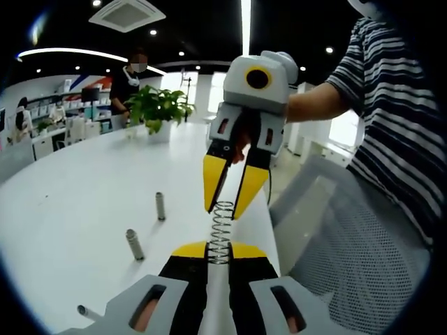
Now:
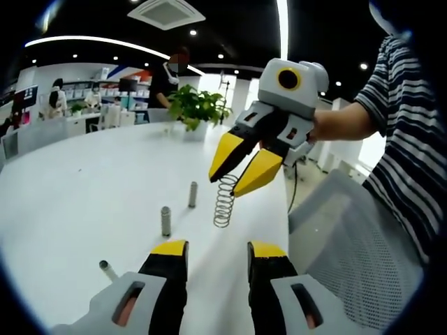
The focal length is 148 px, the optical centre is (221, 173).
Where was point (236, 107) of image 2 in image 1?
[199, 103]
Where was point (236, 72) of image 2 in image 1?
[197, 68]
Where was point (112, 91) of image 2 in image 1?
[76, 102]
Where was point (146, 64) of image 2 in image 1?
[107, 70]
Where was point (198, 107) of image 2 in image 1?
[159, 107]
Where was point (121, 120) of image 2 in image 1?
[87, 132]
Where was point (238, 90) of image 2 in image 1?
[200, 85]
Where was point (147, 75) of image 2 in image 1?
[108, 81]
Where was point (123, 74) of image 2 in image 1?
[86, 83]
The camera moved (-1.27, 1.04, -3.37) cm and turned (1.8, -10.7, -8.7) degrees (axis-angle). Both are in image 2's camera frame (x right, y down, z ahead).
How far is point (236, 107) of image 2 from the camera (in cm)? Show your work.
Same point in image 1: (199, 103)
Lens distortion: too large to triangulate
Depth by eye ~ 483.8 cm
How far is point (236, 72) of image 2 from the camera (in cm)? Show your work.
Same point in image 1: (197, 68)
Lens distortion: too large to triangulate
Depth by eye ~ 439.6 cm
